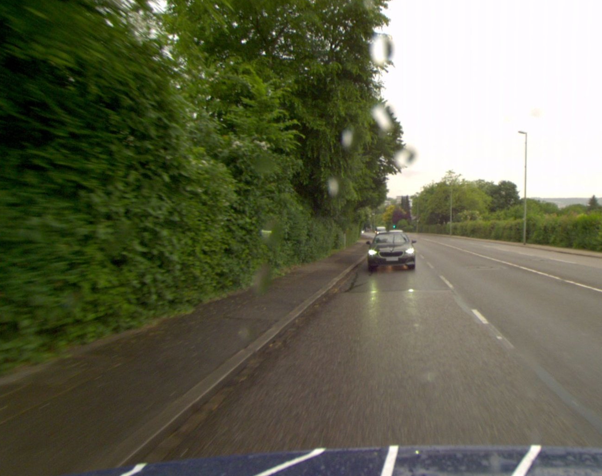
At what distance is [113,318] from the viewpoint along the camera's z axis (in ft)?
19.6

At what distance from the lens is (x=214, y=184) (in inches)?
303

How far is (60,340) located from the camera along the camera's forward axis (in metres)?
5.87

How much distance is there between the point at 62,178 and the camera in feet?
16.4

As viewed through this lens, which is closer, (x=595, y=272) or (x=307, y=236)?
(x=595, y=272)

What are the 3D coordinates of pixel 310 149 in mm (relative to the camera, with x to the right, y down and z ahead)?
(554, -3581, 17227)

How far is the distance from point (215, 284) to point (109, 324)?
9.88 ft

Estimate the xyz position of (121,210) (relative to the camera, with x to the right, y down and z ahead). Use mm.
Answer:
(-2161, -360, 6016)

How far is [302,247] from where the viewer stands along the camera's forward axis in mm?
16780

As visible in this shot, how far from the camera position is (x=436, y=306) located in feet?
28.5

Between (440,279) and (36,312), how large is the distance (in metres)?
11.0

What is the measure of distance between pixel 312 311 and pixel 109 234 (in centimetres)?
443

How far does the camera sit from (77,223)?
5337 millimetres

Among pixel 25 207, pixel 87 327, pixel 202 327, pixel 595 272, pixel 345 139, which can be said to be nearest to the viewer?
pixel 25 207

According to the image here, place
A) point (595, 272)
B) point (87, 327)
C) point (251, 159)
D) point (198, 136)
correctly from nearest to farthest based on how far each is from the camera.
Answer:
point (87, 327)
point (198, 136)
point (251, 159)
point (595, 272)

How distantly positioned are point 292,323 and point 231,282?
9.70 ft

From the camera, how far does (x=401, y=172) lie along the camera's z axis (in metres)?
36.3

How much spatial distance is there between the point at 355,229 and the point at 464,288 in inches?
1109

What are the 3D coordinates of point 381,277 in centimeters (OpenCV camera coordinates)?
(296, 138, 1459)

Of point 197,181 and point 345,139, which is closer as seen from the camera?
point 197,181

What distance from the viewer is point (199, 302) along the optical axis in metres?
8.35

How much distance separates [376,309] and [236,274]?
3.18m

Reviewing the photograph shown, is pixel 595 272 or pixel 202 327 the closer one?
pixel 202 327
